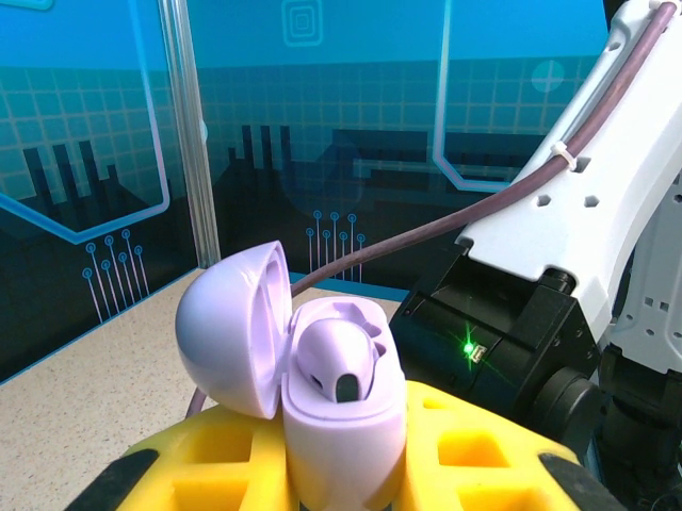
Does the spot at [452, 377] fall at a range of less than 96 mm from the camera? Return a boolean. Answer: False
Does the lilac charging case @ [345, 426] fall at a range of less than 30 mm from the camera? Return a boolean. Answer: False
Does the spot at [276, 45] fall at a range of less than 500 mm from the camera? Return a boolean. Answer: False
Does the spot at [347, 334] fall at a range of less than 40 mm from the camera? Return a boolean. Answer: False
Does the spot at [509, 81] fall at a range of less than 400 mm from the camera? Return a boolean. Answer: False
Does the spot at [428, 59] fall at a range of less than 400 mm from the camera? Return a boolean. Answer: False
